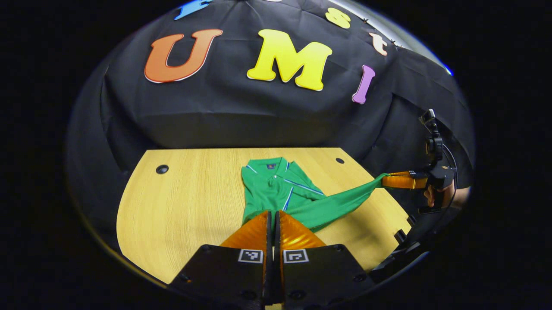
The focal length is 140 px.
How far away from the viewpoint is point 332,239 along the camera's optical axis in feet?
0.917

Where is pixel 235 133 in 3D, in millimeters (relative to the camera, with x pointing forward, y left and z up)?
(553, 167, 119)

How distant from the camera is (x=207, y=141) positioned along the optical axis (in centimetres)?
53.3

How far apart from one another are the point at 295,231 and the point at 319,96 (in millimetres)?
625

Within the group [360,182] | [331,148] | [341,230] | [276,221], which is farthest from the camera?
[331,148]

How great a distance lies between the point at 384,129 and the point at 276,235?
107.8cm

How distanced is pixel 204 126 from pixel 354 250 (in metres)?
0.696

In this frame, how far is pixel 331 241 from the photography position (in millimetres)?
273

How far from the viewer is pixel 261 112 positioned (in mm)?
525

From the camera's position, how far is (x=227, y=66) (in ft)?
1.229

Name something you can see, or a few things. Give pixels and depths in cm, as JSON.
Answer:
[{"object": "wood counter", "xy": [189, 202], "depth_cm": 30.6}]

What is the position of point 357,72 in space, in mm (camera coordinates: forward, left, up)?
(475, -421, 501)

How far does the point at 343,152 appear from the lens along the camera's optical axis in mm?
764

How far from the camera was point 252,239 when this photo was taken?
8.6cm

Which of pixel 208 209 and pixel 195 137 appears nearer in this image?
pixel 208 209

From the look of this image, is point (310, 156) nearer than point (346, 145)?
Yes

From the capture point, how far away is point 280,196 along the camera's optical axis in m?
0.381

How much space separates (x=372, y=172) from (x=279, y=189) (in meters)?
0.866
